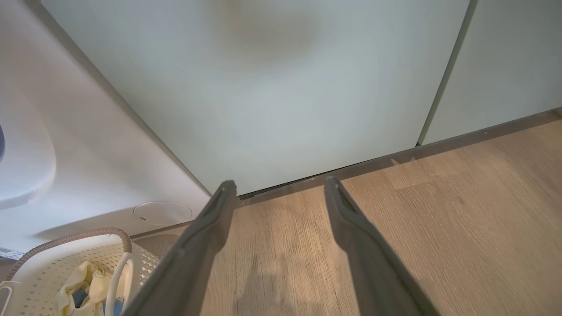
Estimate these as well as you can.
Query: I want to know how far the pale cabinet @ x=285, y=88 is from the camera. Roughly is fine.
Result: Somewhere near 11 inches.
Query: How far is the washer @ x=88, y=166 away from the surface at x=54, y=252? Roughly is fine.
Result: I get 10 inches.
Query: Quick one: depth of the washer @ x=88, y=166? Roughly is fine.
Result: Depth: 12 inches.
